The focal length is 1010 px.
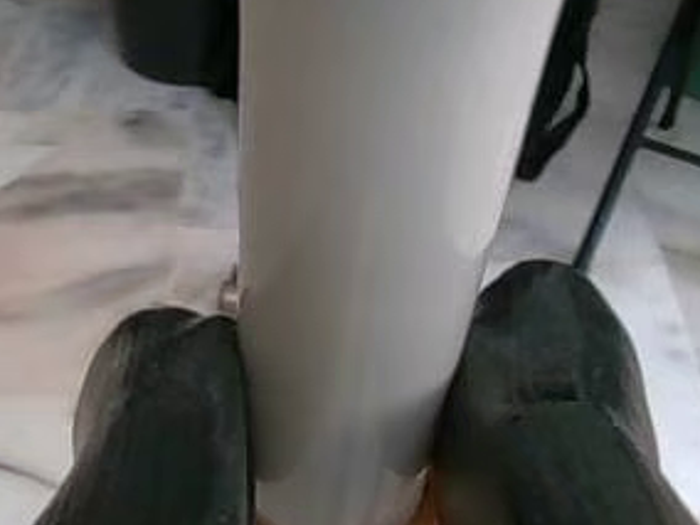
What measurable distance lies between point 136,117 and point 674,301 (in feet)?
2.426

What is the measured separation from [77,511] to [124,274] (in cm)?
110.0

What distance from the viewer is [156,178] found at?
1279mm

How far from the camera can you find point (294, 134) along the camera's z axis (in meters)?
0.071

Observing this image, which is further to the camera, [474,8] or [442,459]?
[442,459]

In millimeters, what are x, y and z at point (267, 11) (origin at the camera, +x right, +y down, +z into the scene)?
(-6, -17, 68)

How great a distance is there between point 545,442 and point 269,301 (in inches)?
0.96

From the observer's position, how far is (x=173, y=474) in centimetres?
6.9

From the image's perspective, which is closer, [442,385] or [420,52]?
[420,52]

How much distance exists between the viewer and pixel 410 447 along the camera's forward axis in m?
0.091

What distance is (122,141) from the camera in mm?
1330

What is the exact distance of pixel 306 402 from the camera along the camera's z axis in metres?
0.086

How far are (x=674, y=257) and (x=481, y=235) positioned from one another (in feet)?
4.086

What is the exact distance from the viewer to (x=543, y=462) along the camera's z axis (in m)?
0.075

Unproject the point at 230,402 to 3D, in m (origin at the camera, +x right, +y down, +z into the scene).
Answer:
(-0.010, 0.011, 0.080)

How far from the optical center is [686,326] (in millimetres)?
1170

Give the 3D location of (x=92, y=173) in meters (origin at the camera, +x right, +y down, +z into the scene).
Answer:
(-0.334, -0.114, 1.270)

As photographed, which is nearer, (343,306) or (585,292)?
(343,306)

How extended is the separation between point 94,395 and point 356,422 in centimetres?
2.3

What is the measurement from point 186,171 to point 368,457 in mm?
1231

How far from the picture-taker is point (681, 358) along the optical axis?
1.131 meters
